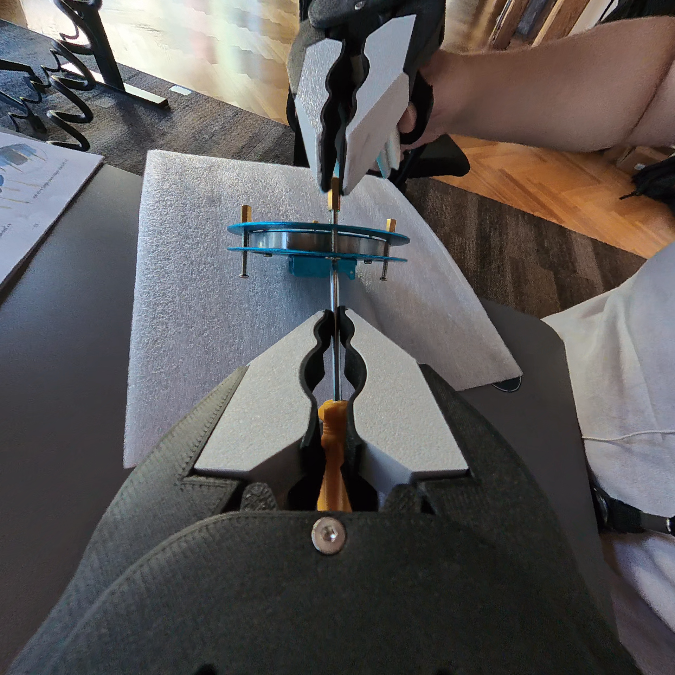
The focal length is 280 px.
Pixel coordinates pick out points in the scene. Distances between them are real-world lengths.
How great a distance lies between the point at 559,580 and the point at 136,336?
0.740 ft

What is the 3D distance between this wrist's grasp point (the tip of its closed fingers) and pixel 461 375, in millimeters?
128

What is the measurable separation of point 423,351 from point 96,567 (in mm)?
213

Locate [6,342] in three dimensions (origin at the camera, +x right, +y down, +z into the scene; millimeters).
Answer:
(-202, 3, 173)

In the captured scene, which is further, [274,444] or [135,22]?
[135,22]

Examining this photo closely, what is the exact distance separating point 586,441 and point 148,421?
0.30 meters

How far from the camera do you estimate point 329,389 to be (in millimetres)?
192

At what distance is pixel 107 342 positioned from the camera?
0.607ft

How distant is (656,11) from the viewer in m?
2.00

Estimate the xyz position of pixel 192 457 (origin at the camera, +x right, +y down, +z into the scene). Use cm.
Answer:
(-3.4, 2.9, 6.7)

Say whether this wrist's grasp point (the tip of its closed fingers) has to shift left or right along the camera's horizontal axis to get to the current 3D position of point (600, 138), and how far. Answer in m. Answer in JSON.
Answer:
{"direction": "right", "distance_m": 0.259}

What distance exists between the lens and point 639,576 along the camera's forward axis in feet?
0.57

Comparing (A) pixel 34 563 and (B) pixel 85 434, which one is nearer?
(A) pixel 34 563

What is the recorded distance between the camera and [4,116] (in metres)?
1.29

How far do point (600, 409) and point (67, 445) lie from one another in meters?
0.35

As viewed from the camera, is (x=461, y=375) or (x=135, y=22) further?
(x=135, y=22)

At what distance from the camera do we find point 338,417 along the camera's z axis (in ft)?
0.41

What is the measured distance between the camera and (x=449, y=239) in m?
1.48

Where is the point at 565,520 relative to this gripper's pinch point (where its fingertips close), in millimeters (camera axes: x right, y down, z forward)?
(149, 133, 31)

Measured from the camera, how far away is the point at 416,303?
0.25m

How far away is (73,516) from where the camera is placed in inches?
5.49

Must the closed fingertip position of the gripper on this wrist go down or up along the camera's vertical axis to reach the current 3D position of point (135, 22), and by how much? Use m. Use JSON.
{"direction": "up", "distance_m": 2.272}

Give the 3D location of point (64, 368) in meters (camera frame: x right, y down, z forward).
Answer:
(-0.166, 0.019, 0.172)

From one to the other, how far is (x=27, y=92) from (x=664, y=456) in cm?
250.0

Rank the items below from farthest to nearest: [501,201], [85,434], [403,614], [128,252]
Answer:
[501,201] → [128,252] → [85,434] → [403,614]

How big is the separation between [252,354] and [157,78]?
2.45 metres

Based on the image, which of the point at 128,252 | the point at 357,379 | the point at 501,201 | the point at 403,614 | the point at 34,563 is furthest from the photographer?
the point at 501,201
